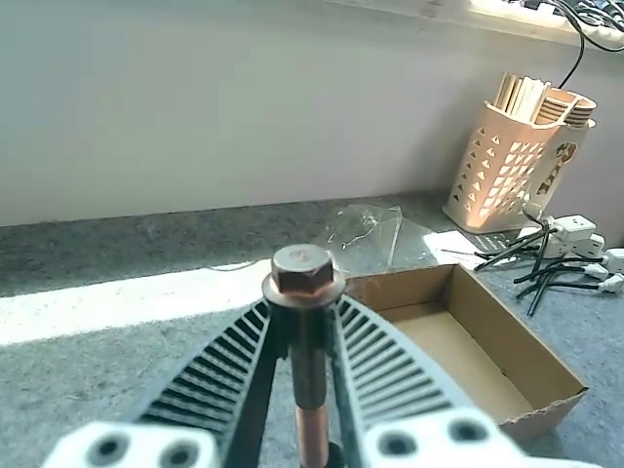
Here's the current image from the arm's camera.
Prompt: What's the z-distance of the spot at column 571, row 185 from the camera?
Response: ~83.4 centimetres

Prompt: Let me know the depth of the copper-coloured hex-head metal bolt at pixel column 303, row 277.
Response: ~10.8 centimetres

Prompt: Which is further into the scene, the spot at column 34, row 15 or the spot at column 41, row 140?
Response: The spot at column 41, row 140

